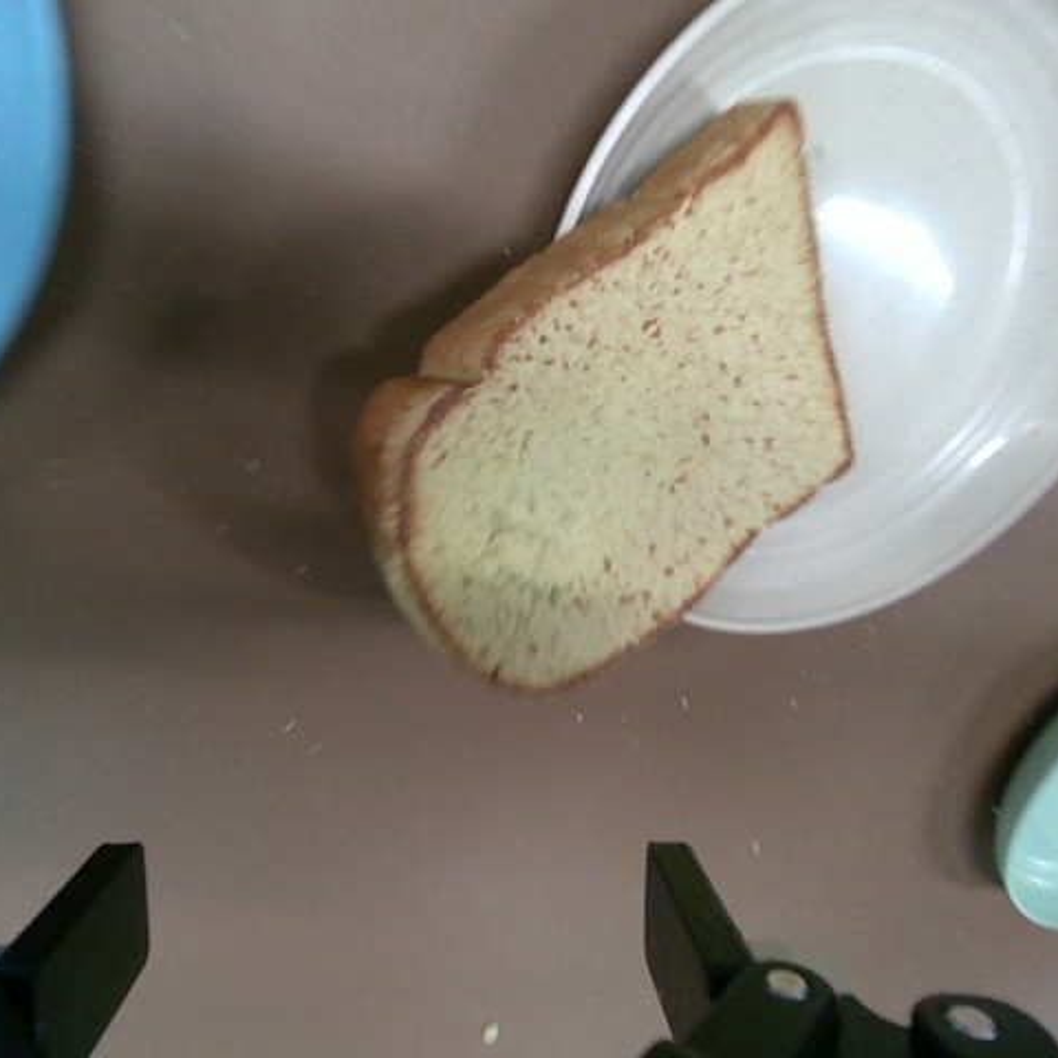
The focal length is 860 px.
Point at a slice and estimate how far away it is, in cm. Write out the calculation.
Location: (622, 488)
Opposite edges: (392, 598), (818, 276)
Size in the image = √((818 − 392)² + (598 − 276)²) = 534 px
Actual size ≈ 13.7 cm
Depth = focal length × actual size / size in the image = 860 × 13.7 / 534 = 22.1 cm
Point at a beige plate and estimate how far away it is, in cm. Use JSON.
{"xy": [997, 289], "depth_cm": 25.4}
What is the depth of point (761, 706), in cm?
33.5
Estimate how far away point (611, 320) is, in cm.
19.4
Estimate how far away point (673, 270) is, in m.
0.197
